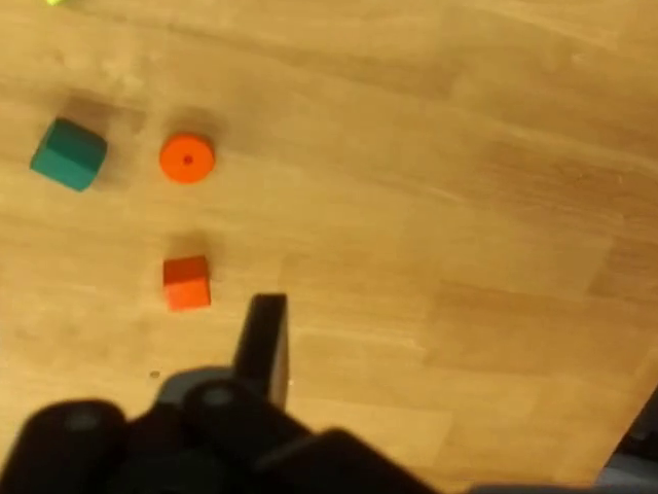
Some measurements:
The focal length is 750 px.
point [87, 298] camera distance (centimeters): 61
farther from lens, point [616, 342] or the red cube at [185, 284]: point [616, 342]
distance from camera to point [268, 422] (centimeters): 11
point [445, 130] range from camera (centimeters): 58
